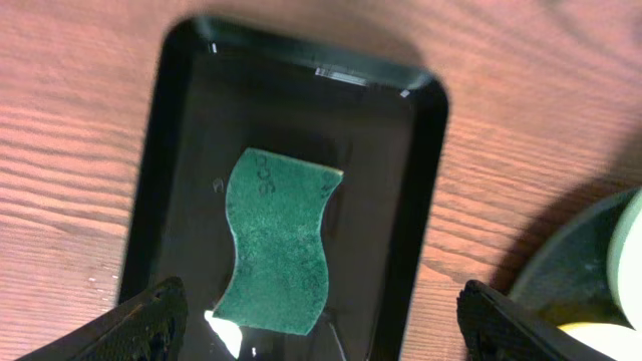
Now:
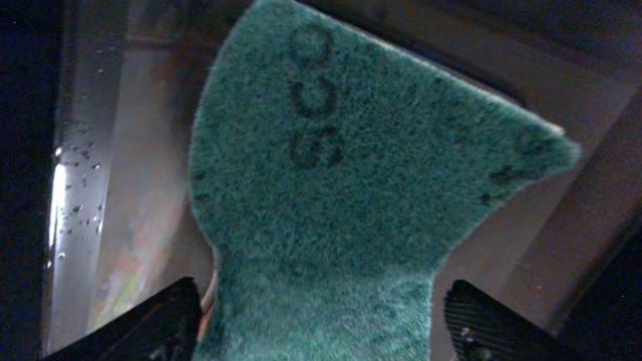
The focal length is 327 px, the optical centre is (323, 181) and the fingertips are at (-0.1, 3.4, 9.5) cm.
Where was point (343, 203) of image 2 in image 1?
[277, 204]
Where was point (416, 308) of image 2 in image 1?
[316, 246]
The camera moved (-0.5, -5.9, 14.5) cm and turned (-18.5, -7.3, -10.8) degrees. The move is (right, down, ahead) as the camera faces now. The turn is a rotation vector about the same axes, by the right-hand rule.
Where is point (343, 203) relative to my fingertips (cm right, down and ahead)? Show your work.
In image 1: (277, 204)
Lens distortion: small
With the camera's turn undone = (277, 204) rotated by (18.5, 7.3, 10.8) degrees = (325, 92)
Shift in y = 92 − 203 = -111 px
Pixels from centre = 92 − 181 = -89 px
Depth = (focal length × move down − pixels from centre × move ahead) ÷ shift = (327 × (-5.9) − (-89) × 14.5) ÷ (-111) = (-1929.3 − (-1290.5)) ÷ (-111) = -638.8 ÷ (-111) = 5.8 cm
Right of the camera = (x − centre x) × depth ÷ focal length = (343 − 323) × 5.8 ÷ 327 = 0.4 cm
Down from the camera = (y − centre y) × depth ÷ focal length = (203 − 181) × 5.8 ÷ 327 = 0.4 cm
From the fingertips = (right, down, depth) − fingertips = (0.4, 0.4, 5.8) − (-0.1, 3.4, 9.5) = (0.5, -3.0, -3.7) cm
If I closed now, would that point be between the fingertips? no
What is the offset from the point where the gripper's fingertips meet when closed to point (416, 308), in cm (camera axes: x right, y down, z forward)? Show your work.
In image 1: (316, 246)
Lens distortion: small
With the camera's turn undone = (316, 246) rotated by (18.5, 7.3, 10.8) degrees = (356, 141)
Shift in y = 141 − 308 = -167 px
Pixels from centre = 141 − 181 = -40 px
Depth = (focal length × move down − pixels from centre × move ahead) ÷ shift = (327 × (-5.9) − (-40) × 14.5) ÷ (-167) = (-1929.3 − (-580)) ÷ (-167) = -1349.3 ÷ (-167) = 8.1 cm
Right of the camera = (x − centre x) × depth ÷ focal length = (416 − 323) × 8.1 ÷ 327 = 2.3 cm
Down from the camera = (y − centre y) × depth ÷ focal length = (308 − 181) × 8.1 ÷ 327 = 3.1 cm
From the fingertips = (right, down, depth) − fingertips = (2.3, 3.1, 8.1) − (-0.1, 3.4, 9.5) = (2.4, -0.3, -1.4) cm
If I closed now, would that point be between the fingertips? maybe
